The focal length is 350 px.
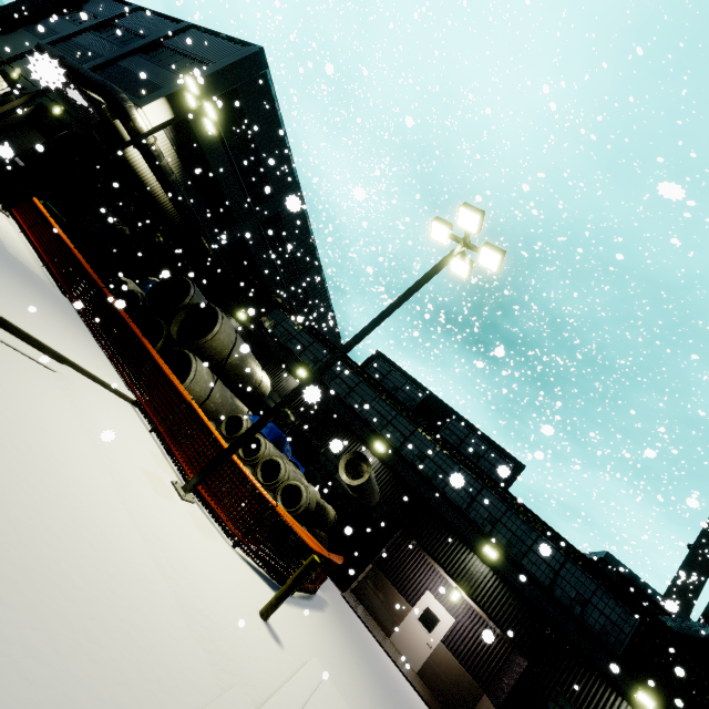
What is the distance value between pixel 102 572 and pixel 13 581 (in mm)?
1110

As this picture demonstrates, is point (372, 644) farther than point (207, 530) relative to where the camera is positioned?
Yes

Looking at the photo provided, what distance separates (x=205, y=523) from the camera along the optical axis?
7.52m

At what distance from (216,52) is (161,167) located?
27.3 ft

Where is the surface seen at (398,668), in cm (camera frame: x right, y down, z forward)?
(154, 1107, 1249)

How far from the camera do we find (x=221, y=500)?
8.05 metres

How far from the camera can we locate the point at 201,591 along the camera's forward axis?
5301mm

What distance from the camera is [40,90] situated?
20016 millimetres

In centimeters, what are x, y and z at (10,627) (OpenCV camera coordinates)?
(-268, 213, 276)

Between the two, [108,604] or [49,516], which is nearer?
[108,604]

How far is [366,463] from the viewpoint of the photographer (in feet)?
38.1

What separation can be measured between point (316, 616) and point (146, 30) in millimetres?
34705

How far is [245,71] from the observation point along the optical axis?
19.4 meters

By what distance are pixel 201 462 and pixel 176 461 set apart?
1.16 metres

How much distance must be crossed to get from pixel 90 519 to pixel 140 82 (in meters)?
24.0

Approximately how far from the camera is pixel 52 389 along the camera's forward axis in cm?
653

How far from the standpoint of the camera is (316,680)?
5859 millimetres

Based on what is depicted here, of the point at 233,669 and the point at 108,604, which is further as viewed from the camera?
the point at 233,669

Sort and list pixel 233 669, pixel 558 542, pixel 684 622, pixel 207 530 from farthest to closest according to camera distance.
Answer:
pixel 684 622 → pixel 558 542 → pixel 207 530 → pixel 233 669

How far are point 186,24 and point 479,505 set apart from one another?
109 ft

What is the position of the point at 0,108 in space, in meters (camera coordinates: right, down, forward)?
(-19.34, -13.47, 19.38)

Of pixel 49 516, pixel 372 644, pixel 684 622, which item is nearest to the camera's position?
pixel 49 516

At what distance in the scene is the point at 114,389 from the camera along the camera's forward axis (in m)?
8.86
